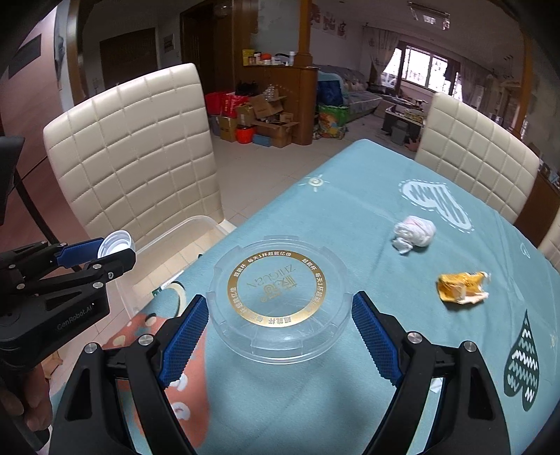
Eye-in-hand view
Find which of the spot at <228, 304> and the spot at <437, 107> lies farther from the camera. the spot at <437, 107>
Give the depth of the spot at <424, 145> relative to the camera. around 18.2 inches
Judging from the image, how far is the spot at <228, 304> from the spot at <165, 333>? around 1.7 inches
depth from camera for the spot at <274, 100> around 71.6 inches
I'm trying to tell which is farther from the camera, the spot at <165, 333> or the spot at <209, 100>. the spot at <209, 100>
